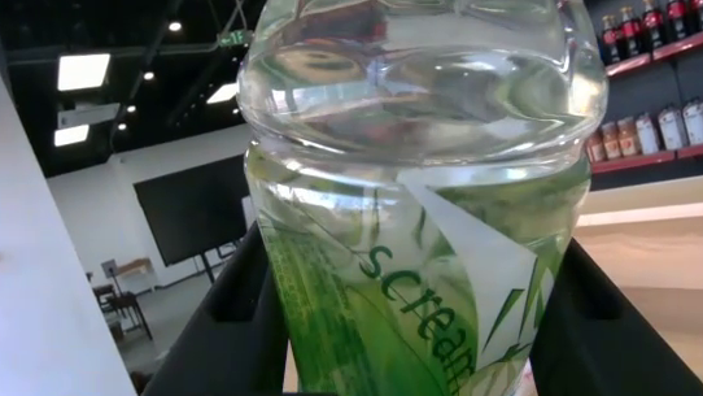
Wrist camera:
measured depth of the surface at <685, 24> (feet): 5.4
true distance the surface at <173, 223> to the surface at <702, 235> (feet): 12.2
the surface at <702, 235> depth from viewpoint (feet): 2.0
far object the surface at <605, 207> vs the surface at <33, 357>: surface at <33, 357>
viewer distance to the surface at <667, 61> (feet): 6.0
the surface at <695, 161> camera depth (feet): 5.8
camera depth of the surface at <173, 223> (feet): 12.2
